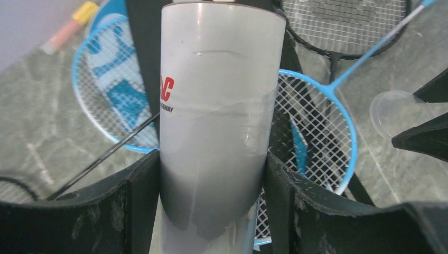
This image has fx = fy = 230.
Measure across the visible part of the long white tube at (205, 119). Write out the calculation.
Actual size ≈ 5.6 cm
Edges: (160, 117), (271, 124)
Size in pixels = √((271 − 160)² + (124 − 117)²) = 111 px
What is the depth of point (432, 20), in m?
0.353
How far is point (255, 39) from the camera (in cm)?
9.4
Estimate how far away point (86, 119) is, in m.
0.351
